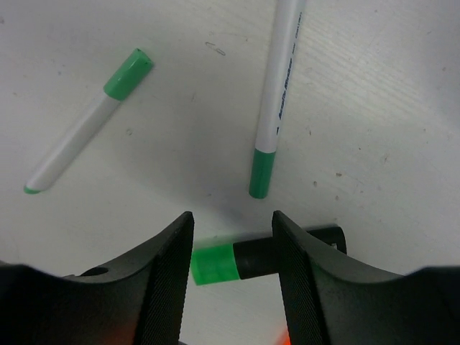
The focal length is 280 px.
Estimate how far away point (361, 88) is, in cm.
15.9
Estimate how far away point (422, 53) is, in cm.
15.1
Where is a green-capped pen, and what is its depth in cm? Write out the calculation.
Location: (72, 148)
Edges: (81, 119), (96, 132)
Apparent span = √((96 - 81)² + (132 - 119)²) = 20 px
Physical span ≈ 1.2 cm
Depth = focal length · physical span / apparent span = 280 · 1.2 / 20 = 16.8 cm
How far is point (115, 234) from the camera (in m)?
0.202
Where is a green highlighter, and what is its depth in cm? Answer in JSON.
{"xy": [215, 264], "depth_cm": 18.8}
